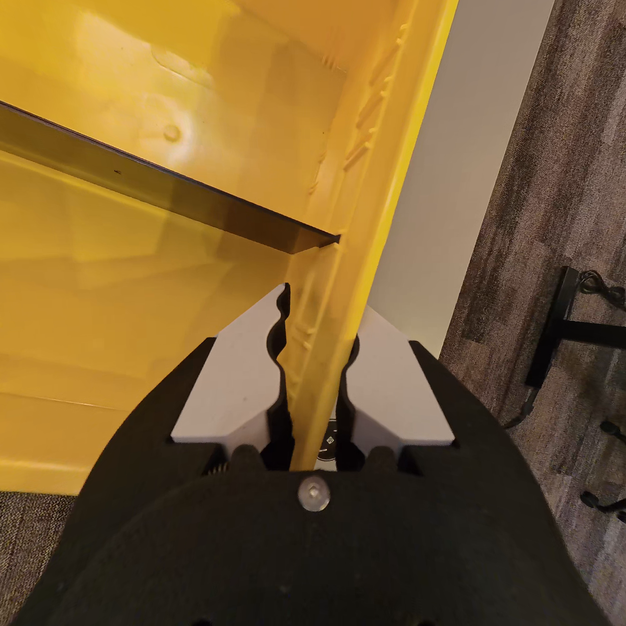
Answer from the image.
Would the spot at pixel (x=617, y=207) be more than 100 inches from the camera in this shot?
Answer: no
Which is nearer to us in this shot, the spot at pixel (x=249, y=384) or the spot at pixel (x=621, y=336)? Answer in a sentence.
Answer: The spot at pixel (x=249, y=384) is in front.
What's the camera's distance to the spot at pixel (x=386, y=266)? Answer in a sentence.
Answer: I'd estimate 8.2 inches.
